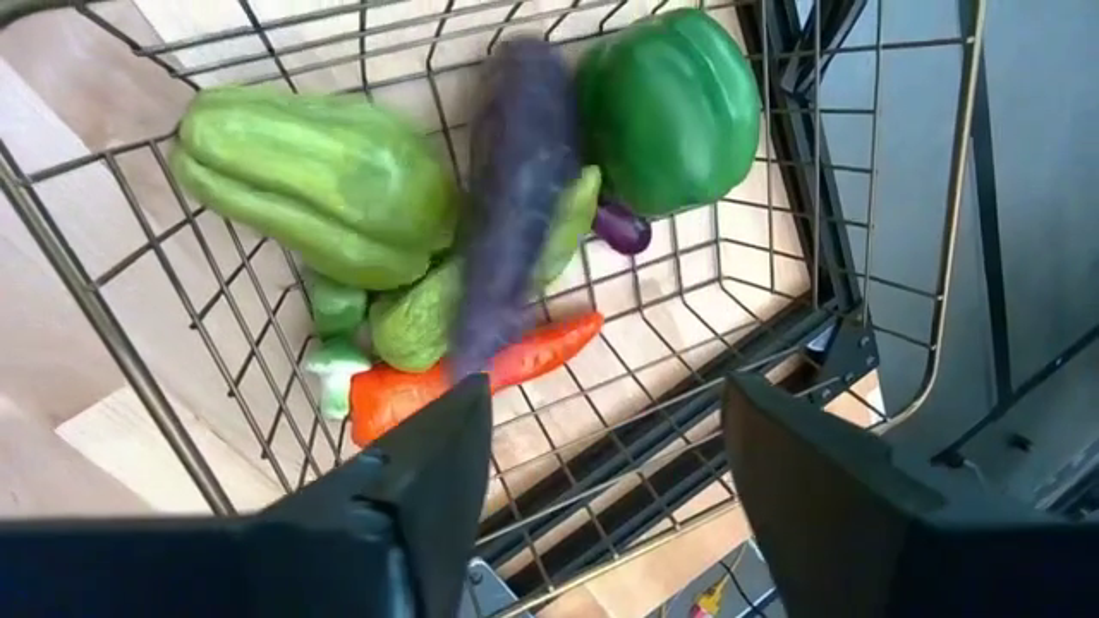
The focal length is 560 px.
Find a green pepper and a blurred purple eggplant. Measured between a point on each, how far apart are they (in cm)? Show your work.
Green pepper: at (673, 107), depth ≈ 22.3 cm
Blurred purple eggplant: at (517, 191), depth ≈ 22.8 cm
Offset across the image ≈ 7.1 cm
Depth offset = 22.8 - 22.3 = 0.5 cm
Distance = √(offset across the image² + depth offset²) = √(7.1² + 0.5²) = 7.1 cm
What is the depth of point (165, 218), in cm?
23.2
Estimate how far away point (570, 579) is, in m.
0.334
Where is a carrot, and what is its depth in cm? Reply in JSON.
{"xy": [399, 399], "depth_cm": 26.0}
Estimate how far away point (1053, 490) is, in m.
2.199
